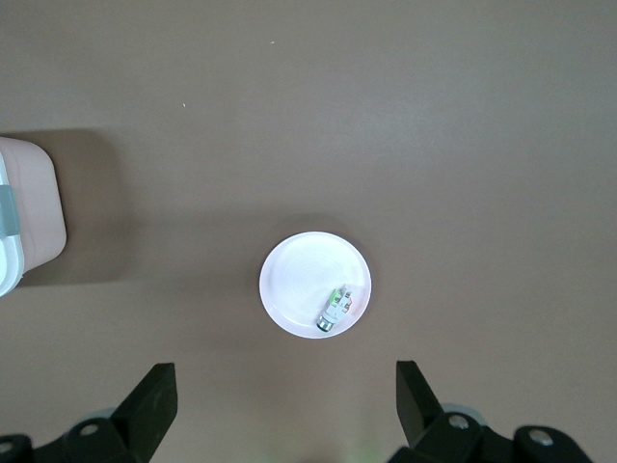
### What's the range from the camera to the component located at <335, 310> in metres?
0.606

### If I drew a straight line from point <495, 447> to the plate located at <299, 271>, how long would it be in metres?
0.528

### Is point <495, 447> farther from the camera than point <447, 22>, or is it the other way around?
point <447, 22>

